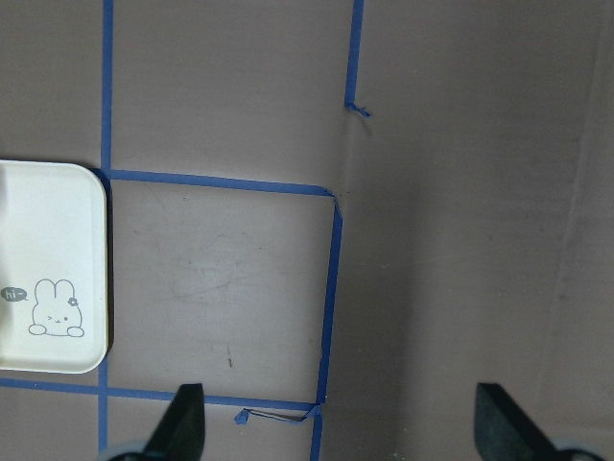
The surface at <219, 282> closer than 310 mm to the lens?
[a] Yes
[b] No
b
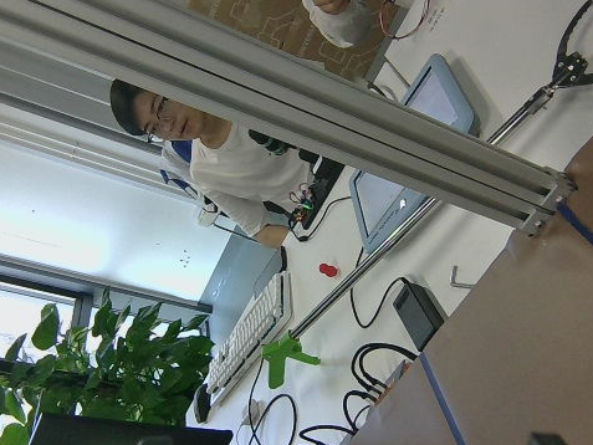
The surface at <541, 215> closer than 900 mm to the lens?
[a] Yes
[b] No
a
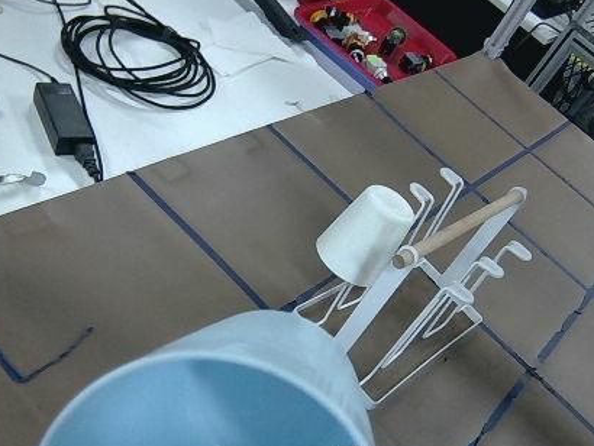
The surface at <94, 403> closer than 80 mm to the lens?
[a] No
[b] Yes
a
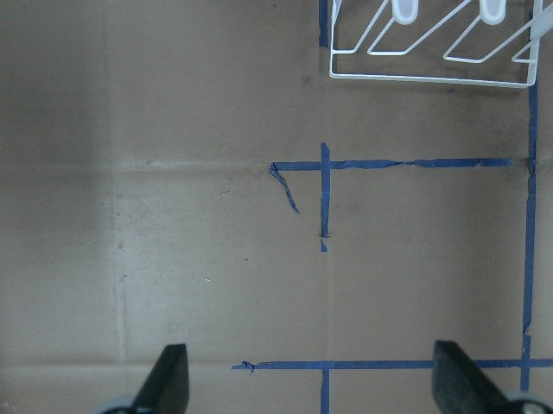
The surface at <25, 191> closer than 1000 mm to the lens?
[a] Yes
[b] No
a
